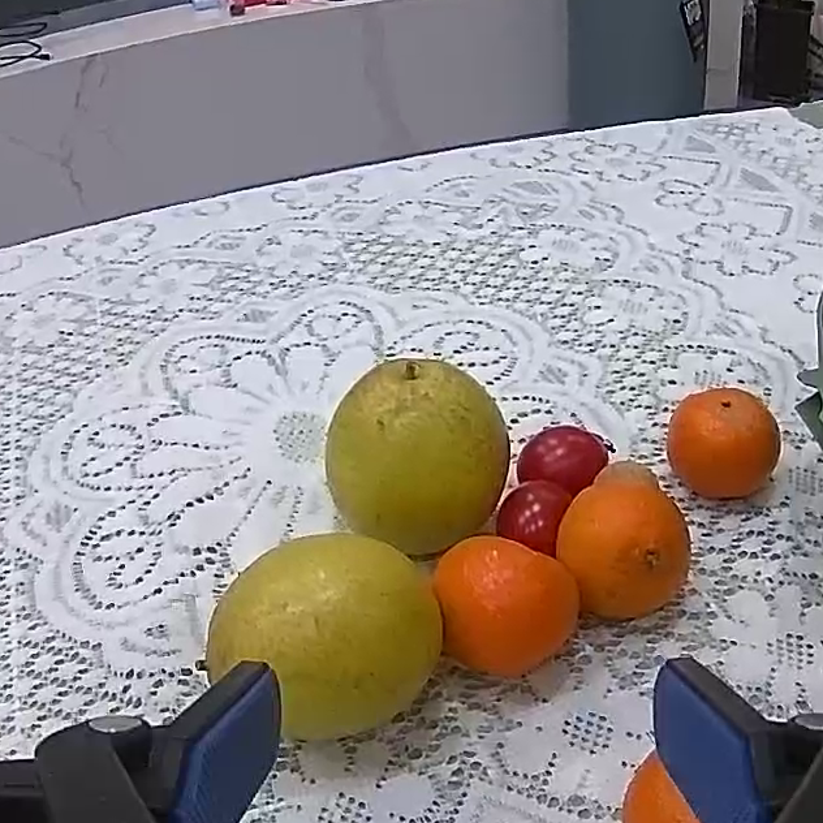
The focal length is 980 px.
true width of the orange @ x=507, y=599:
44 millimeters
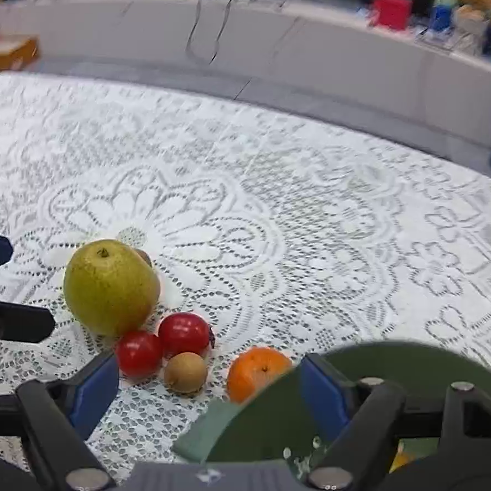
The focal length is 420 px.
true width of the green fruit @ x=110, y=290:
62 millimeters
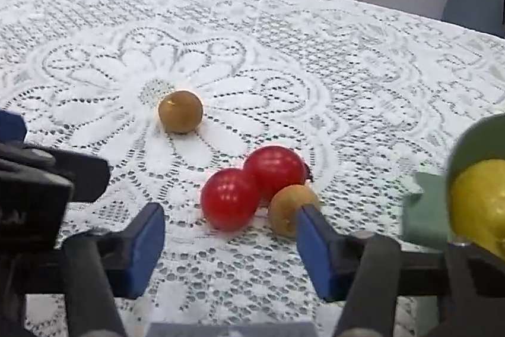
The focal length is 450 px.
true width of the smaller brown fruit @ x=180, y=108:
28 millimeters
